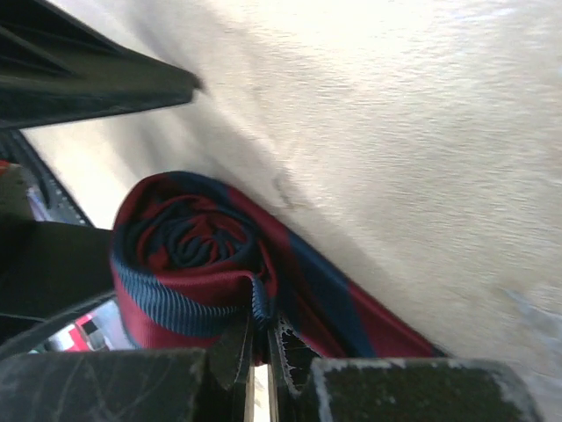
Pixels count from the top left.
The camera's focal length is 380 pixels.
[request] distance point (225,156) and point (431,98)
(in centimetres) Reply in plain English.
[reply] 8.5 centimetres
[request] Camera distance of point (459,182)? (in centimetres) Reply in plain English.
[reply] Approximately 8.5 centimetres.
[request] In this picture, how far from the camera is point (225,156)? (in centimetres) Reply in plain English.
[reply] About 14.7 centimetres.
[request] Please estimate how far point (252,303) lies from point (456,226). (in centimetres) Reply in plain English.
[reply] approx 6.8 centimetres
[request] Which lies at the greater depth: point (252,303) or point (431,98)? Reply in plain English.
[reply] Farther: point (252,303)
[request] In this picture, how far from the camera is point (412,304)? (in centimetres) Reply in plain English.
[reply] Point (412,304) sits about 11.3 centimetres away.
